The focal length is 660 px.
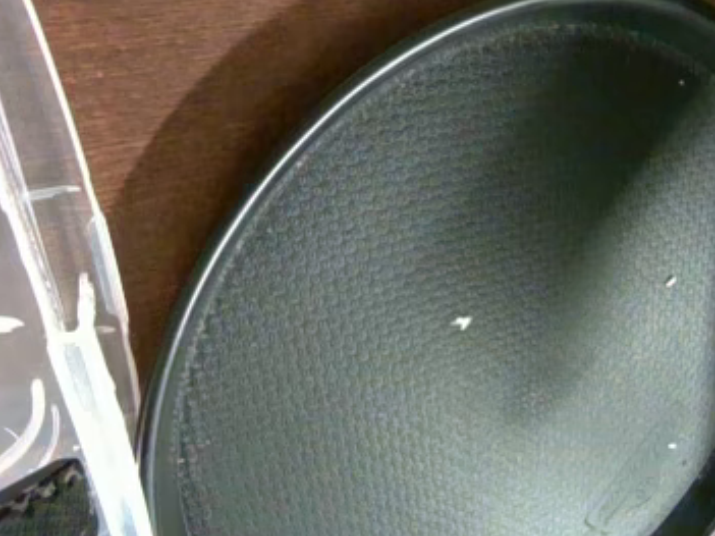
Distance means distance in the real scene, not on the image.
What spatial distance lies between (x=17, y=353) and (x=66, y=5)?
103mm

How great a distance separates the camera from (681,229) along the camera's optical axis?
1.008ft

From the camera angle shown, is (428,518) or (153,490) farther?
(428,518)

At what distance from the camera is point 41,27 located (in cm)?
18.8

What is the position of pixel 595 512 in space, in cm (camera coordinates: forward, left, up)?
(35.8, -13.3, -13.6)

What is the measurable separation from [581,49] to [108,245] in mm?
187

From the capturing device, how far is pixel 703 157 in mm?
297

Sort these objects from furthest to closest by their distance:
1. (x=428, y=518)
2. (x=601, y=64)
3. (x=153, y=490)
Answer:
(x=428, y=518), (x=601, y=64), (x=153, y=490)

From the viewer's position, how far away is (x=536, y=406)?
0.310 metres

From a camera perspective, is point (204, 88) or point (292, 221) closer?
point (204, 88)

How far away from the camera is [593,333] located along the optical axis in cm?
30.8

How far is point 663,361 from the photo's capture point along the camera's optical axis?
13.26 inches

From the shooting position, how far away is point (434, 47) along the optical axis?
21.6 cm

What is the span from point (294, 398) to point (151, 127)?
11.2cm

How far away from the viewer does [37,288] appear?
0.666 feet

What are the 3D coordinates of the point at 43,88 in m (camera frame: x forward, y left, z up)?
(0.191, 0.087, 0.050)

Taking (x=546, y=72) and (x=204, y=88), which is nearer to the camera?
(x=204, y=88)

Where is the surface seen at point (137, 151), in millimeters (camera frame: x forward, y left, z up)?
(208, 67, 36)

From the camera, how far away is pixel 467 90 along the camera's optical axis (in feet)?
0.788

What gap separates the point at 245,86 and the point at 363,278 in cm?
8.1

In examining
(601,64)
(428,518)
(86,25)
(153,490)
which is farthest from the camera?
(428,518)

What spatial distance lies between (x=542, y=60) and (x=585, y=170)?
0.174ft

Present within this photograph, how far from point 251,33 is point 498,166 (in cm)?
10.6
